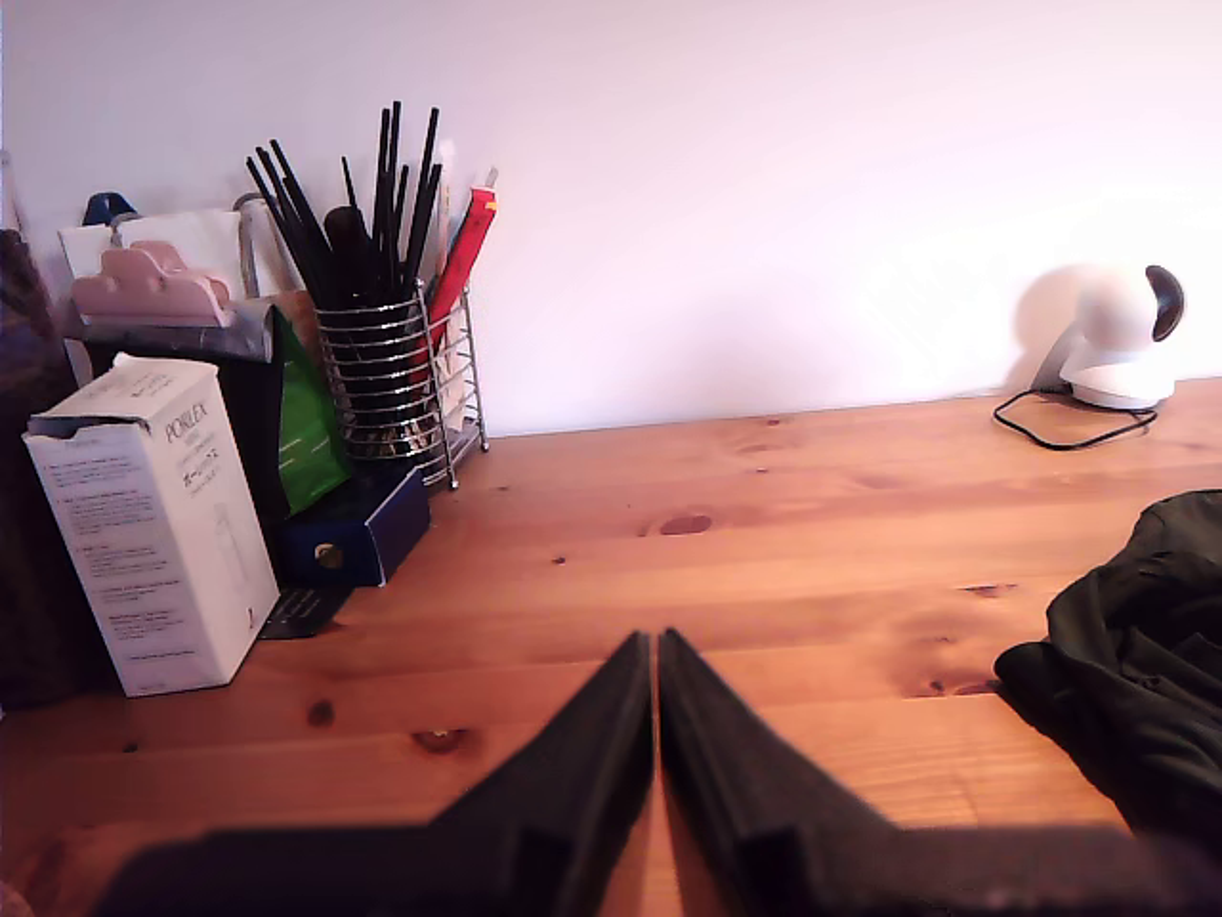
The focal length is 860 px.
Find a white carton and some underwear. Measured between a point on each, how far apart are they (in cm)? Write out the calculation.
White carton: at (159, 518), depth ≈ 40.3 cm
Underwear: at (1127, 652), depth ≈ 39.5 cm
Difference in the image plane ≈ 44.9 cm
Depth difference = 40.3 - 39.5 = 0.8 cm
Distance = sqrt(difference in the image plane^2 + depth difference^2) = sqrt(44.9^2 + 0.8^2) = 44.9 cm
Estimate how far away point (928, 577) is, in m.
0.523
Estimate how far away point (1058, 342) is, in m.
0.745
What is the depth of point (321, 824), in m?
0.369
